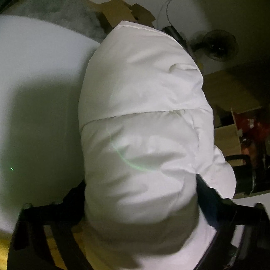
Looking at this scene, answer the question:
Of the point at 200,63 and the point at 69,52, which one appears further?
the point at 200,63

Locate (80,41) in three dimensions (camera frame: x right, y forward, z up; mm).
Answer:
(-72, 123, 122)

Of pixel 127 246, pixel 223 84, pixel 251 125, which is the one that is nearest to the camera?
pixel 127 246

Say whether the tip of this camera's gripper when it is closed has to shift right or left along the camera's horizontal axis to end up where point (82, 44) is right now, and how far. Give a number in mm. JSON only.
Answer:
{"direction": "left", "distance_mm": 79}

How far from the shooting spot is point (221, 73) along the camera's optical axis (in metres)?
1.634

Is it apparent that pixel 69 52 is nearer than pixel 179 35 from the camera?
Yes

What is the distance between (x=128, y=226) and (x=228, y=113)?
204.4 cm

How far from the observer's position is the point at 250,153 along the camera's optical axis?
3.795 feet

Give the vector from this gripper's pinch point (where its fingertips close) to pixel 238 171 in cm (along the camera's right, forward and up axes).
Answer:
(50.1, 33.1, -13.8)

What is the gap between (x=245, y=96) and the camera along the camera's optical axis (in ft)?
4.349

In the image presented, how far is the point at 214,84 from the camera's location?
1.716m

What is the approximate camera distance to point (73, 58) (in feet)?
0.380

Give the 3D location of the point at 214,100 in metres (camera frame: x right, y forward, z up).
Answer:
(1.248, 1.703, 0.565)

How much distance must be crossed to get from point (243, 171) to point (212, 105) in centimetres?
158.4

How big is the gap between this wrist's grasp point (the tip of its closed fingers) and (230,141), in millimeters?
1643

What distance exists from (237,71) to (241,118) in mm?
878

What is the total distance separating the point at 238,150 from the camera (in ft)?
3.881

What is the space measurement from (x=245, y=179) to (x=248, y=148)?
114.3 cm

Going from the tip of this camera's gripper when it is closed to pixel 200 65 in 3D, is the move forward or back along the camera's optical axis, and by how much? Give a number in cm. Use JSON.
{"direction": "forward", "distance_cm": 116.2}

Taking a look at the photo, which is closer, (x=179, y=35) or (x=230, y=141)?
(x=179, y=35)

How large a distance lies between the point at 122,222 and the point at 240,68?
2497 mm

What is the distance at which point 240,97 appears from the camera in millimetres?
1393

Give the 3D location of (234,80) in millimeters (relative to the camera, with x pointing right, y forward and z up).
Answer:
(1579, 1461, 902)

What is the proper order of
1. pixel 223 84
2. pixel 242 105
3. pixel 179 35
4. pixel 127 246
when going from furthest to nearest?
1. pixel 223 84
2. pixel 242 105
3. pixel 179 35
4. pixel 127 246

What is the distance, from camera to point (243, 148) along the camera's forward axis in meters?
1.173

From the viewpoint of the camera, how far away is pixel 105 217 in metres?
0.064

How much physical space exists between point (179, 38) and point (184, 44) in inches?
3.49
